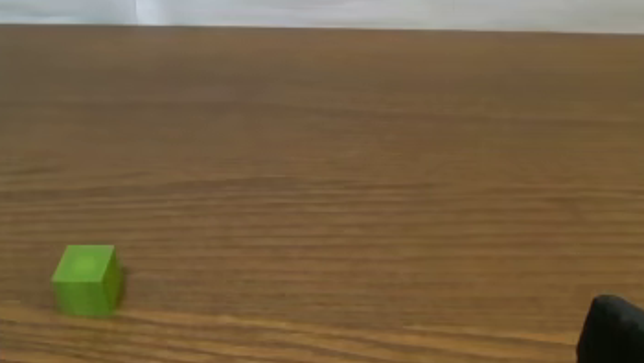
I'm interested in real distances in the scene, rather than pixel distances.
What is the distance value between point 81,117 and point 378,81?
253 mm

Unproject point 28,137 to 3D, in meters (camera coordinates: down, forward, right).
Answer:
(-0.034, 0.455, -0.230)

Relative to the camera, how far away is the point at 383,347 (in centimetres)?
30.5

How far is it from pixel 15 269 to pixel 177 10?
0.37m

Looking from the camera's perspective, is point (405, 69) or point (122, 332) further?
point (405, 69)

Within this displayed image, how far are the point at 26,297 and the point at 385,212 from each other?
21.6cm

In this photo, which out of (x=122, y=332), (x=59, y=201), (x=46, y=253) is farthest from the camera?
(x=59, y=201)

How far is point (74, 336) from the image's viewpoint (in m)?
0.30

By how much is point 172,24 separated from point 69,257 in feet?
1.25

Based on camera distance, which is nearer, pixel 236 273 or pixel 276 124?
pixel 236 273

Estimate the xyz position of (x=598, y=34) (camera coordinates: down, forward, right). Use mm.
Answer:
(-148, 613, 277)

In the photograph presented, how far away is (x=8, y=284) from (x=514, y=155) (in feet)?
1.12

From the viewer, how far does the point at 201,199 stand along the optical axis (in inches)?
15.62

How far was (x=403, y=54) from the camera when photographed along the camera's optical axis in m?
0.57

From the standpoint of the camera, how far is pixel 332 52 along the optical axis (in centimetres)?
57.6

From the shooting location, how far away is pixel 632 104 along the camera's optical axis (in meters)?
0.50

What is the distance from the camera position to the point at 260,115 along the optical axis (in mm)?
484

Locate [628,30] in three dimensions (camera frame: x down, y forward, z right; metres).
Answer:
(-0.153, 0.616, 0.307)

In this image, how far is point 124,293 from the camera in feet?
1.08

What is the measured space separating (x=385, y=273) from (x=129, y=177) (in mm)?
191

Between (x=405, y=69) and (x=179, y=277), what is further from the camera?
(x=405, y=69)

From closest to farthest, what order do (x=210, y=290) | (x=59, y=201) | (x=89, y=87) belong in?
(x=210, y=290), (x=59, y=201), (x=89, y=87)

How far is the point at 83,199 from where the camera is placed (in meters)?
0.40
